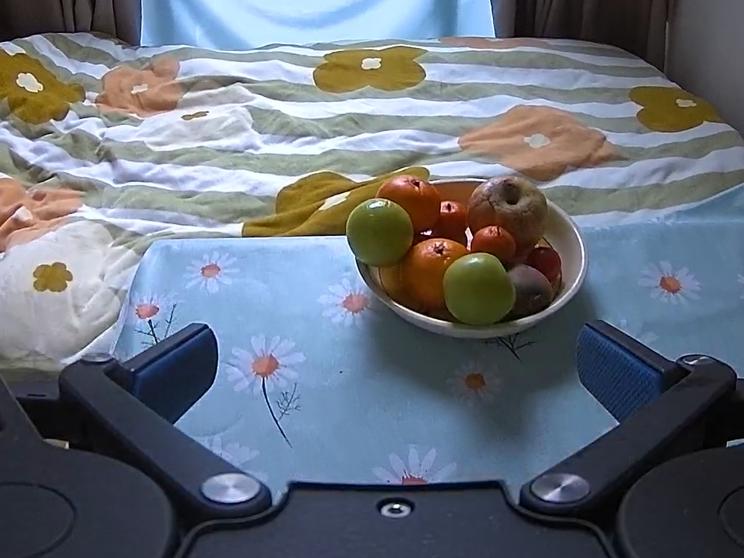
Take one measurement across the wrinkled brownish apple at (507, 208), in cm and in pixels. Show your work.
Actual size ~ 6.9 cm
Edges: (472, 192), (544, 226)
Size in the image = sqrt((544 - 472)**2 + (226 - 192)**2) = 80 px
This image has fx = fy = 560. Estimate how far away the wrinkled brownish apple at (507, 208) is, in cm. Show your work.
Depth = focal length * actual size / size in the image = 560 * 6.9 / 80 = 48.3 cm
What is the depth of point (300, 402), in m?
0.385
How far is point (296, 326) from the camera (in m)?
0.446
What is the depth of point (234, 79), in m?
1.249
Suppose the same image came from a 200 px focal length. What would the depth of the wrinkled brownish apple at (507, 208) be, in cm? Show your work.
Depth = focal length * actual size / size in the image = 200 * 6.9 / 80 = 17.2 cm
